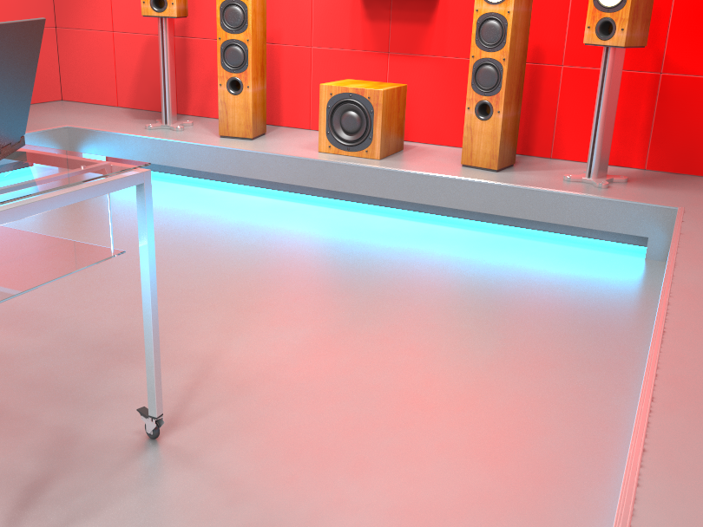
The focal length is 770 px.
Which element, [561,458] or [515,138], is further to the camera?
[515,138]

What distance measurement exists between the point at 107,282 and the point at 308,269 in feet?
2.53

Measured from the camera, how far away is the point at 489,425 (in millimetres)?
2016

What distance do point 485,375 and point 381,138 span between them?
1.98 m

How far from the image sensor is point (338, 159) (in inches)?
157

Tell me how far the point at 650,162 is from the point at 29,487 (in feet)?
11.2

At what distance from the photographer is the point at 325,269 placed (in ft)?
10.3

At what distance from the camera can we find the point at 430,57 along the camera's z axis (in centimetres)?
437

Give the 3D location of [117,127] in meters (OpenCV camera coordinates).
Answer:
(-1.39, -0.81, 4.60)

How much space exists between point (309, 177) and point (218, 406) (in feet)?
6.95

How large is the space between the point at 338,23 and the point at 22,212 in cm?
347

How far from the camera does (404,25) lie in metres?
4.38

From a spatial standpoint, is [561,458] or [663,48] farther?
[663,48]

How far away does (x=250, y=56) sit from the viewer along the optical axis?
425cm

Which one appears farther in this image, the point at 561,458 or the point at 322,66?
the point at 322,66

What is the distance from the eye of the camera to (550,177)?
12.4ft

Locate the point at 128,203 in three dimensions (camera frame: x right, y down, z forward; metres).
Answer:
(-1.14, -0.31, 3.96)

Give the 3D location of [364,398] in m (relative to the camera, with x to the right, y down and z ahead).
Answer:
(0.04, 0.37, 2.13)

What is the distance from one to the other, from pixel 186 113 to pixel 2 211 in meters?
3.97

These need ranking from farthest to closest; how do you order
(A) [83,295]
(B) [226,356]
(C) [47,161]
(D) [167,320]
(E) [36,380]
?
(A) [83,295] → (D) [167,320] → (B) [226,356] → (E) [36,380] → (C) [47,161]

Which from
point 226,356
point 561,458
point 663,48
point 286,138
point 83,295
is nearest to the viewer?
point 561,458

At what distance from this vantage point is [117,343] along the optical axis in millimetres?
2402

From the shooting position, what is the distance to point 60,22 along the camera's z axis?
17.7 feet
